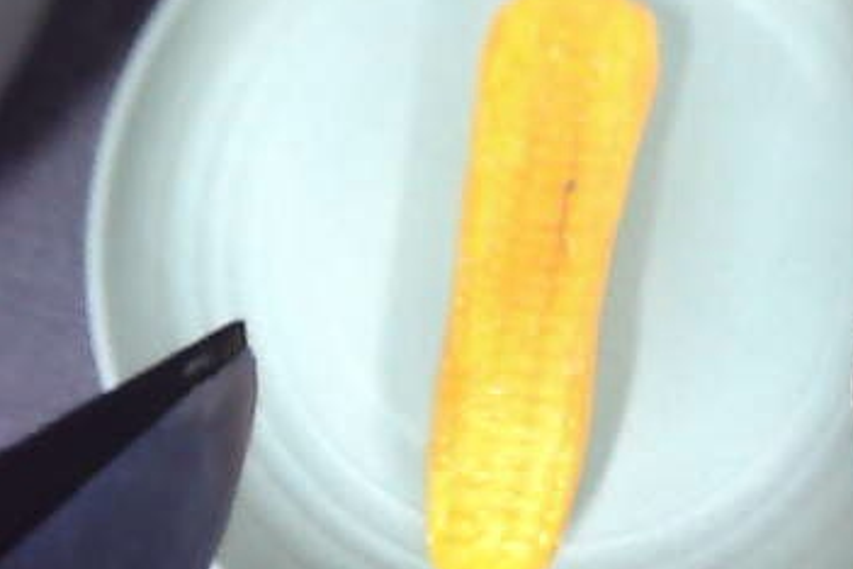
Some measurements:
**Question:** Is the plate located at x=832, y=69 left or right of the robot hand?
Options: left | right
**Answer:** right

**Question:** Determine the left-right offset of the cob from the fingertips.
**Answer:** Left: 0.3 cm

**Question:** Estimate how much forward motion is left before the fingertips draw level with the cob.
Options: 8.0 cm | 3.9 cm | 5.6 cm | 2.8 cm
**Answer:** 8.0 cm

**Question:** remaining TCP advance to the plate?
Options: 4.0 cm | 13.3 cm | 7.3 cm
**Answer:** 13.3 cm

